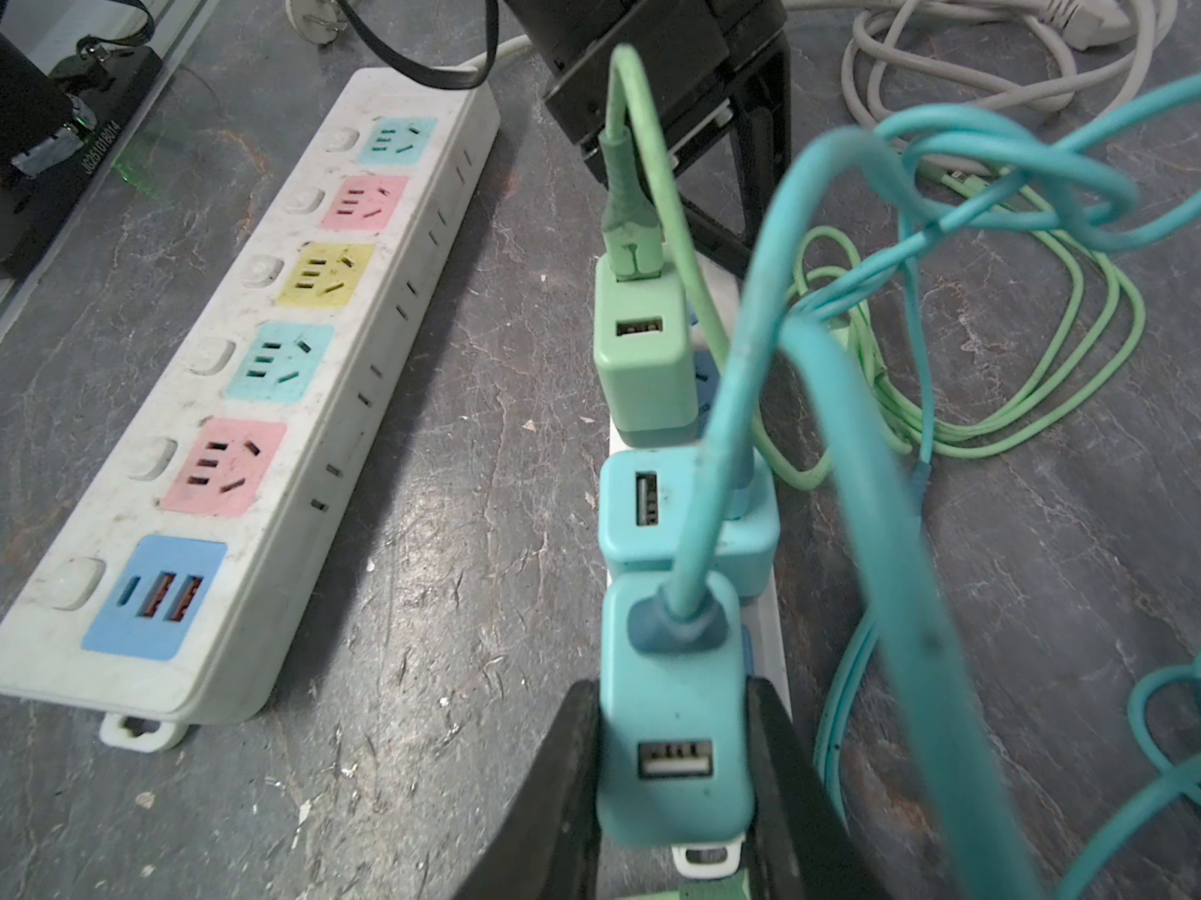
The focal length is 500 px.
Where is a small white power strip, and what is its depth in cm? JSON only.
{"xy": [148, 626], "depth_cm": 15.5}
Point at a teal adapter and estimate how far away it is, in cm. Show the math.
Pixel: (673, 789)
Opposite edges: (601, 709), (744, 709)
Span in the image = 744 - 601 = 143 px
Actual span ~ 2.3 cm
Distance from the camera = focal length * actual span / span in the image = 500 * 2.3 / 143 = 8.0 cm
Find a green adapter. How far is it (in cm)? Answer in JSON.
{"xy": [643, 326], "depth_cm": 12.8}
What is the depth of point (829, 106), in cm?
28.8
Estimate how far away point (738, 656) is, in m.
0.09
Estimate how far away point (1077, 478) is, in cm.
18.3
